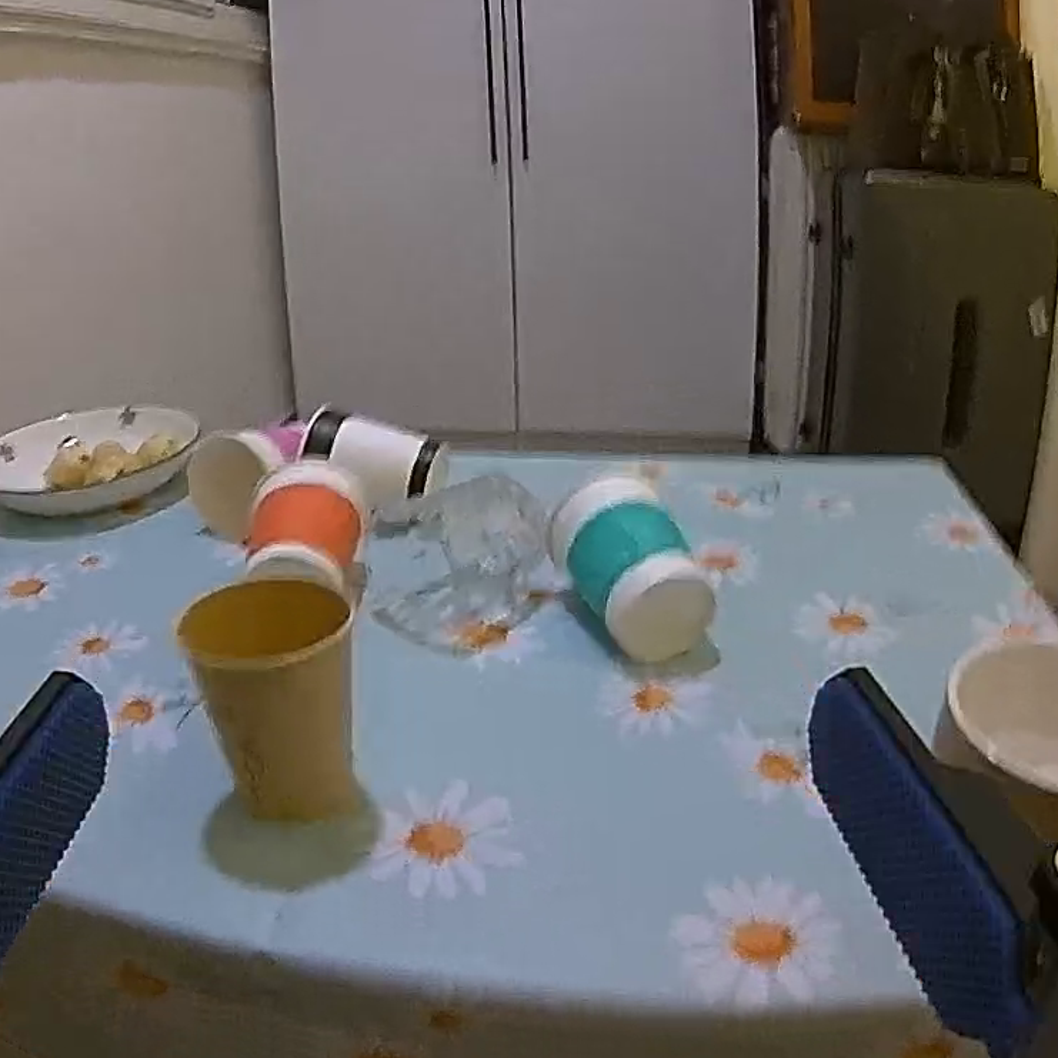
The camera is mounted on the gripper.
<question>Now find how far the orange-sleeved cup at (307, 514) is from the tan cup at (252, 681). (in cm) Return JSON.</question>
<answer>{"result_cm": 19.4}</answer>
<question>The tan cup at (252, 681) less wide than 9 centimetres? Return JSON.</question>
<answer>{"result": true}</answer>
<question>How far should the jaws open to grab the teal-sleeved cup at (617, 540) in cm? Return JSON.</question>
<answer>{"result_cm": 6.2}</answer>
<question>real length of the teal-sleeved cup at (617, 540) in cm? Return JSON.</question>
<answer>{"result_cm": 10.7}</answer>
